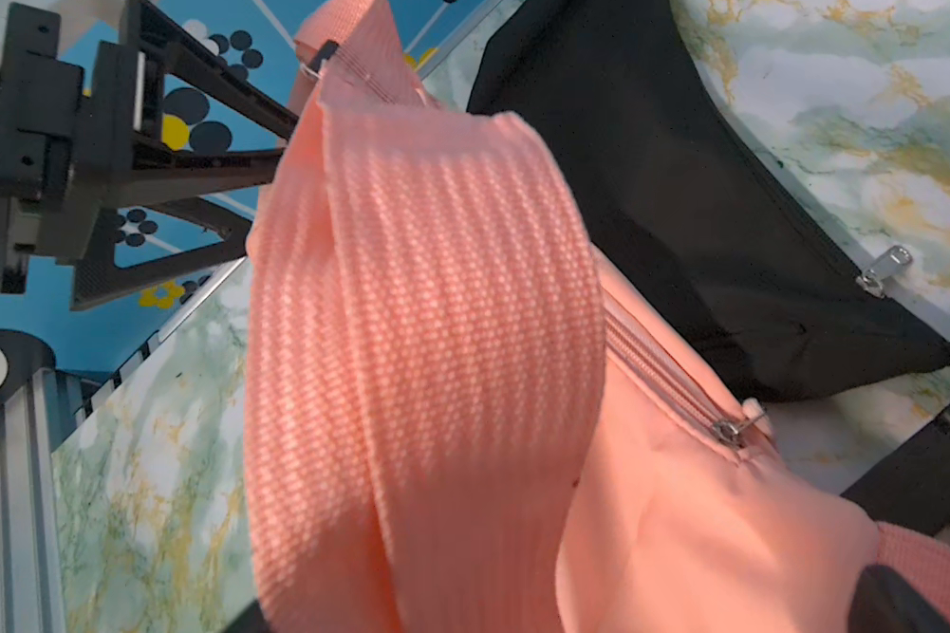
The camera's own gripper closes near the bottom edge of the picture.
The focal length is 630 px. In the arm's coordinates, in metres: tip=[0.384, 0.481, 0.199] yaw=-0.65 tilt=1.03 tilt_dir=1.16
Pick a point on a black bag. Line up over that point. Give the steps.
Black bag: pixel (655, 179)
Where the gripper would land: (717, 621)
Gap right in the image ≈ -0.019 m
Gap up in the image ≈ 0.188 m
Image right, in the arm's axes = (cos(yaw), sin(yaw)) = (cos(-0.65), sin(-0.65)) = (0.796, -0.605)
Image up, in the arm's axes = (-sin(yaw), cos(yaw)) = (0.605, 0.796)
Move = gap right × image right + gap up × image up = -0.019 × (0.796, -0.605) + 0.188 × (0.605, 0.796) = (0.099, 0.161) m
New position = tip + move = (0.384, 0.481) + (0.099, 0.161) = (0.483, 0.642) m
Length of the move = √(0.099² + 0.161²) = 0.189 m
Lined up already (within 0.02 m)? 0.189 ≥ 0.02, so no
